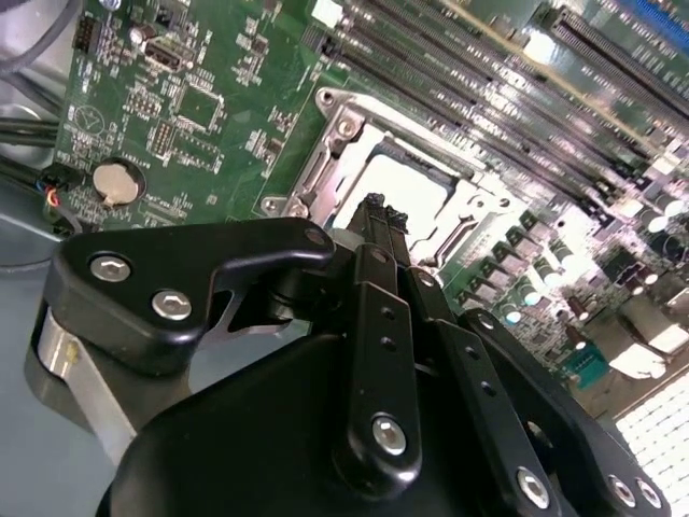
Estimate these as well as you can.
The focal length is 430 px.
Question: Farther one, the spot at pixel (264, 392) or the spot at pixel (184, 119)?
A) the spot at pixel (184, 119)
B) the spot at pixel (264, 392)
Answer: A

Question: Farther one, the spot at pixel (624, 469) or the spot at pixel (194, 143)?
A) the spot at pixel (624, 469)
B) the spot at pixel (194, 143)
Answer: B

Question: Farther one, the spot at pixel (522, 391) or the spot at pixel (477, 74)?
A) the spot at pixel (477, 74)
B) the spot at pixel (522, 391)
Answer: A

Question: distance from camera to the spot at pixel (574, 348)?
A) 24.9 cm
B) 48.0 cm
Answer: A

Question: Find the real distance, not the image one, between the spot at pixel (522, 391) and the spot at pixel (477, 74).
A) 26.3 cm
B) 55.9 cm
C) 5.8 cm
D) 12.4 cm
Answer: D

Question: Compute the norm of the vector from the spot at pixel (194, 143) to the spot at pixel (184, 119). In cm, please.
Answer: 1.1 cm

